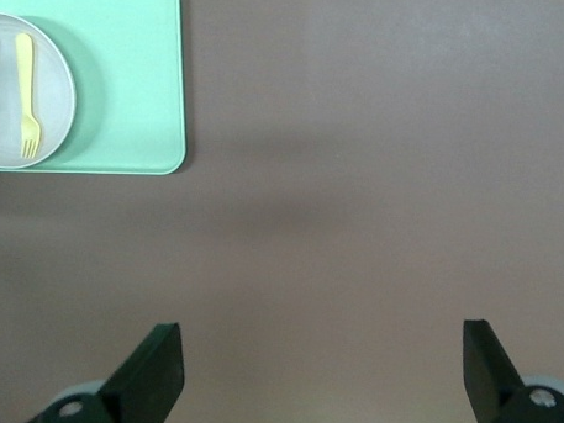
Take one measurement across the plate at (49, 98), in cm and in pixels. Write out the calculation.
Real size ≈ 19.4 cm
Edge pixels: (16, 17), (16, 168)
Size in the image = 168 - 17 = 151 px
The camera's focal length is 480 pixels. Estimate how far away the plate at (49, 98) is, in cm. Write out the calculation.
Depth = focal length × real size / size in the image = 480 × 19.4 / 151 = 61.7 cm
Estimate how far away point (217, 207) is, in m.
0.64
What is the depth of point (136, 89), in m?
0.62
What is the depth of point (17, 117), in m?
0.62
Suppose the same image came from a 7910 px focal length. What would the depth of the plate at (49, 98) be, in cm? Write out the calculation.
Depth = focal length × real size / size in the image = 7910 × 19.4 / 151 = 1016.3 cm
